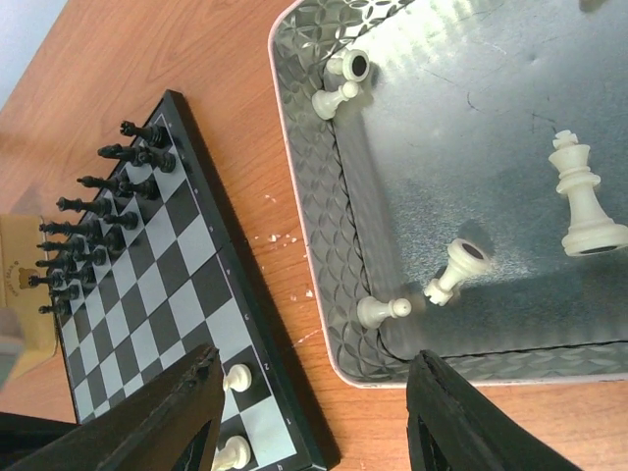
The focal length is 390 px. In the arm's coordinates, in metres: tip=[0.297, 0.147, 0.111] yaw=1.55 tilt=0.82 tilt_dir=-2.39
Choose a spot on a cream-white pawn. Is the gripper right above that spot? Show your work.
Cream-white pawn: at (374, 311)
Going straight down, the gripper lands at: (450, 316)
Gap right in the image: about -0.031 m
Gap up in the image: about 0.001 m
Image right, in the arm's axes = (cos(yaw), sin(yaw)) = (cos(1.55), sin(1.55)) = (0.021, 1.000)
Image up, in the arm's axes = (-sin(yaw), cos(yaw)) = (-1.000, 0.021)
Move = gap right * image right + gap up * image up = -0.031 * (0.021, 1.000) + 0.001 * (-1.000, 0.021) = (-0.002, -0.031) m
Target = tip + move = (0.297, 0.147) + (-0.002, -0.031) = (0.295, 0.116) m
Length of the move = sqrt((-0.002)^2 + (-0.031)^2) = 0.031 m
Lined up (within 0.02 m)? 0.031 >= 0.02, so no
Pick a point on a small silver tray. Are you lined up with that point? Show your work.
Small silver tray: at (433, 159)
Going straight down, the gripper lands at: (450, 316)
Gap right in the image: about -0.005 m
Gap up in the image: about 0.072 m
Image right, in the arm's axes = (cos(yaw), sin(yaw)) = (cos(1.55), sin(1.55)) = (0.021, 1.000)
Image up, in the arm's axes = (-sin(yaw), cos(yaw)) = (-1.000, 0.021)
Move = gap right * image right + gap up * image up = -0.005 * (0.021, 1.000) + 0.072 * (-1.000, 0.021) = (-0.072, -0.003) m
Target = tip + move = (0.297, 0.147) + (-0.072, -0.003) = (0.225, 0.144) m
Length of the move = sqrt((-0.072)^2 + (-0.003)^2) = 0.072 m
Lined up (within 0.02 m)? 0.072 >= 0.02, so no
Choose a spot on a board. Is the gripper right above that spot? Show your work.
Board: at (180, 289)
Going straight down, the gripper lands at: (450, 316)
Gap right in the image: about -0.186 m
Gap up in the image: about 0.005 m
Image right, in the arm's axes = (cos(yaw), sin(yaw)) = (cos(1.55), sin(1.55)) = (0.021, 1.000)
Image up, in the arm's axes = (-sin(yaw), cos(yaw)) = (-1.000, 0.021)
Move = gap right * image right + gap up * image up = -0.186 * (0.021, 1.000) + 0.005 * (-1.000, 0.021) = (-0.009, -0.186) m
Target = tip + move = (0.297, 0.147) + (-0.009, -0.186) = (0.288, -0.039) m
Length of the move = sqrt((-0.009)^2 + (-0.186)^2) = 0.186 m
Lined up (within 0.02 m)? 0.186 >= 0.02, so no
